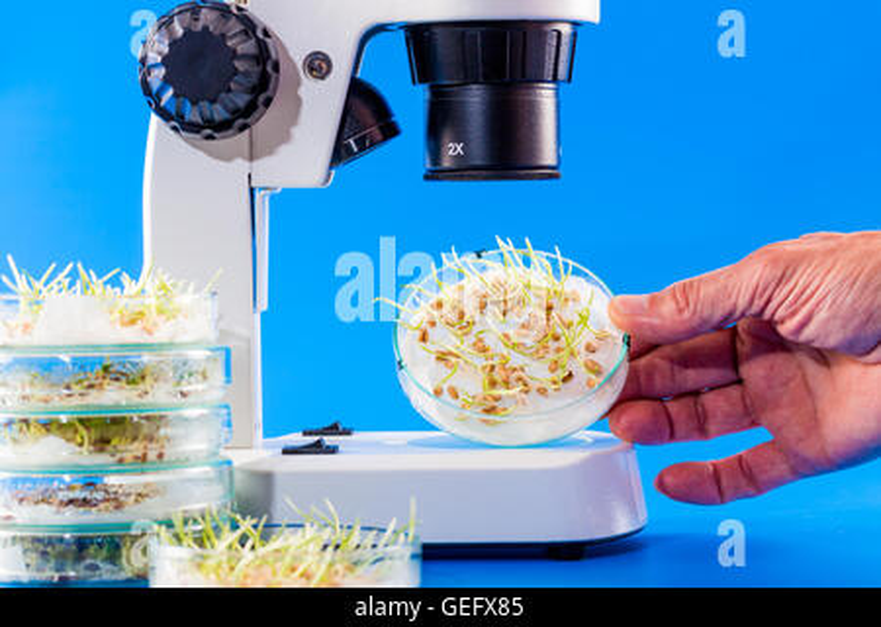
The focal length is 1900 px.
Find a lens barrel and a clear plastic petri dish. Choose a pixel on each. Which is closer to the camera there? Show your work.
Lens barrel: pixel (492, 96), depth ≈ 77.9 cm
Clear plastic petri dish: pixel (286, 563), depth ≈ 63.6 cm
Depths: 63.6 < 77.9
Closer: clear plastic petri dish
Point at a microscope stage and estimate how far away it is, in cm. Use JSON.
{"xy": [453, 486], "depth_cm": 76.2}
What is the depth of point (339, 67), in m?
0.788
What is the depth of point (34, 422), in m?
0.710
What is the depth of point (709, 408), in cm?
87.7
